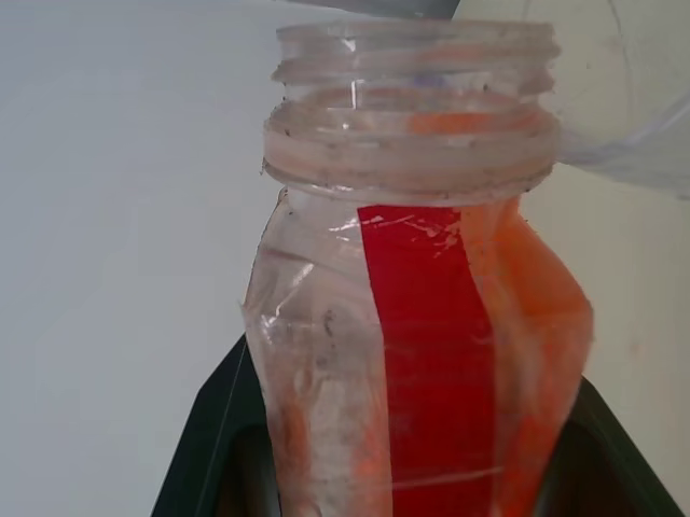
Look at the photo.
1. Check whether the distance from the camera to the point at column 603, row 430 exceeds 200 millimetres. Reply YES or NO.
NO
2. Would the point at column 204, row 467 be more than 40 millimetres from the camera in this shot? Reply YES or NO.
YES
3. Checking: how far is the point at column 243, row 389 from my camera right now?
approx. 67 millimetres
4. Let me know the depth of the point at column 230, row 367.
approx. 71 millimetres
